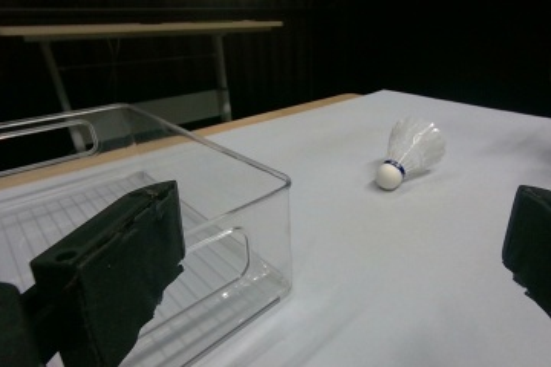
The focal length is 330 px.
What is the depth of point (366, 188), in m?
0.335
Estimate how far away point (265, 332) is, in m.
0.186
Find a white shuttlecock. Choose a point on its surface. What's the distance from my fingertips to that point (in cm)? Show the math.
Where the fingertips would meet: pixel (340, 205), depth ≈ 11.4 cm
White shuttlecock: pixel (417, 141), depth ≈ 33.9 cm
Forward = object depth - fingertip depth = 33.9 - 11.4 = 22.5 cm
Right of the fingertips ≈ 9.7 cm
Down from the fingertips ≈ -5.1 cm
Distance = √(forward² + right² + down²) = √(22.5² + 9.7² + (-5.1)²) = 25.0 cm
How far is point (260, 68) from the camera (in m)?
2.452
